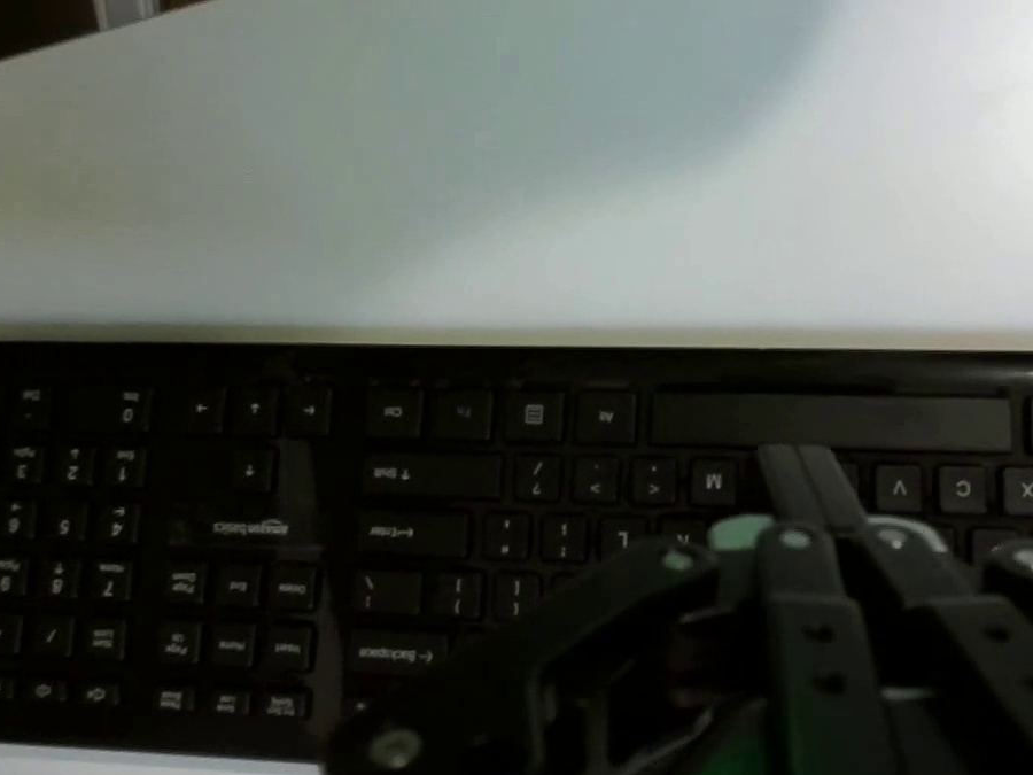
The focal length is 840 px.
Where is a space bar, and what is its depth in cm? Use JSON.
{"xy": [830, 421], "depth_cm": 26.5}
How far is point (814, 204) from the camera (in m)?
0.289
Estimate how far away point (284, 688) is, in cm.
27.5
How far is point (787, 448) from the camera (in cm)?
16.6
